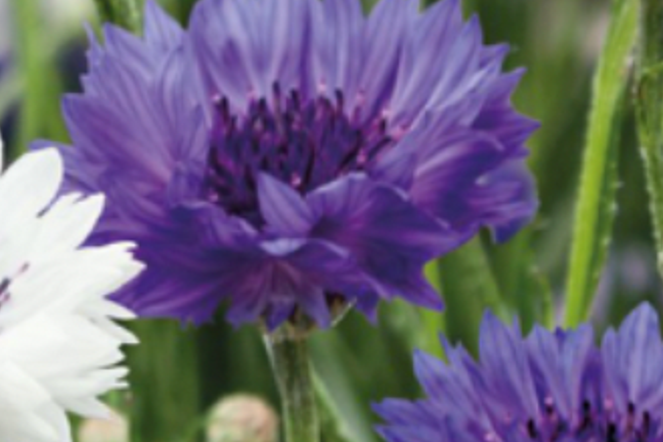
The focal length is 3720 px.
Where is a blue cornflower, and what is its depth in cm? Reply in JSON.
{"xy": [297, 148], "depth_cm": 36.3}
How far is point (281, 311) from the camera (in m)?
0.36
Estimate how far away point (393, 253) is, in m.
0.35
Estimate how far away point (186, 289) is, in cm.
35.6
